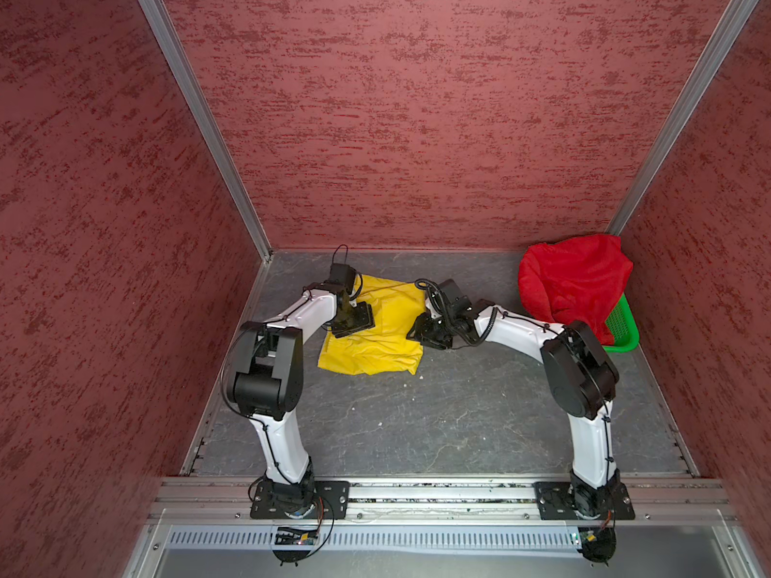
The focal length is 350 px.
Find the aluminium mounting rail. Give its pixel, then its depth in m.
(657, 499), 0.770 m
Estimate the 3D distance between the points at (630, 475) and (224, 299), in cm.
114.6
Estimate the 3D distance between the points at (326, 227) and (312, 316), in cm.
64.1
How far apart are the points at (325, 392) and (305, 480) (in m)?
0.263
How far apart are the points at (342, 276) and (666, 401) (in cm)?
92.5
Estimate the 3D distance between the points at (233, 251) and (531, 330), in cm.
90.7
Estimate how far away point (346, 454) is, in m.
0.817
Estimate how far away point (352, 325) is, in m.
0.874
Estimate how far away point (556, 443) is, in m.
0.840
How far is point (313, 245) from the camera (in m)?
1.255
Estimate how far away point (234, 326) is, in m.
1.093
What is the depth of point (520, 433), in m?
0.851
